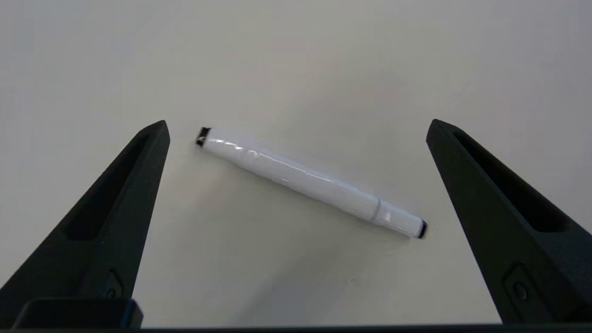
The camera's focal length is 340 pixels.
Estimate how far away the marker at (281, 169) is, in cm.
21.3
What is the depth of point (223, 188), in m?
0.211
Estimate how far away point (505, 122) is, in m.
0.231
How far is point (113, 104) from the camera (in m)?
0.206
